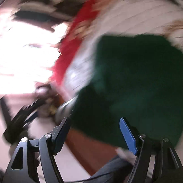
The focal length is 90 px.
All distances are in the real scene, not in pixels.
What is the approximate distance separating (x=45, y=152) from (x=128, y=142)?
84mm

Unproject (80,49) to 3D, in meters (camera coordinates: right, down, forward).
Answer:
(-0.069, -0.255, 0.477)

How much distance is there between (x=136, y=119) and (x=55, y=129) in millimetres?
214

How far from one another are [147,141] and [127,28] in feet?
1.330

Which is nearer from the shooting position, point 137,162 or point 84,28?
point 137,162

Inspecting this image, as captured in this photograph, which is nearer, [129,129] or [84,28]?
[129,129]

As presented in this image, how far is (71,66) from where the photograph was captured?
534 millimetres

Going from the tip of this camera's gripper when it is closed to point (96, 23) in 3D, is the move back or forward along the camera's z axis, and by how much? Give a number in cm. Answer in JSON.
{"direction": "forward", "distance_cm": 26.3}

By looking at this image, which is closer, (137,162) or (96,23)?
(137,162)

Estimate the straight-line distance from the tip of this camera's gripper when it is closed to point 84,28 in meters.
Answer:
0.560

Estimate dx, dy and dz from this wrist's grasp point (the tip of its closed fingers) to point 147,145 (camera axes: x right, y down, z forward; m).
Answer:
(0.041, 0.005, -0.072)

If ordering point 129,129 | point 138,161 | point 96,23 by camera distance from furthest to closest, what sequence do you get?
point 96,23, point 129,129, point 138,161

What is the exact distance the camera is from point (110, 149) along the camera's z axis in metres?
0.990

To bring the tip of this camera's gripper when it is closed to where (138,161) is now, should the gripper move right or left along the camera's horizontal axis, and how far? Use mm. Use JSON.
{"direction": "right", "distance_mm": 26}

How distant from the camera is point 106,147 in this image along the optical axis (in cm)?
102.8

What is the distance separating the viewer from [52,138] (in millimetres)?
71

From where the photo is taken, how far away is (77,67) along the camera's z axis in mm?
493

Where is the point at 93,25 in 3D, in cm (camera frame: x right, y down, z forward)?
(0.7, -39.0, 40.5)

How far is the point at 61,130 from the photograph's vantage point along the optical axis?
8.6 cm

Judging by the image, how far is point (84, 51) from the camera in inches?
17.97

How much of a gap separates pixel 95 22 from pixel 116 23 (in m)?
0.152

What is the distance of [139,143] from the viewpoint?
0.210 feet

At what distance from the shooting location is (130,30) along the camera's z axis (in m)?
0.272

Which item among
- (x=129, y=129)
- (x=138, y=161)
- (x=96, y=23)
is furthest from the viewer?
(x=96, y=23)

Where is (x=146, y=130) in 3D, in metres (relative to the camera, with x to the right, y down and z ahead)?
(0.153, 0.107, 0.186)

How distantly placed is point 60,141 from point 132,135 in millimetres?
77

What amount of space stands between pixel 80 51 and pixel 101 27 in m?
0.193
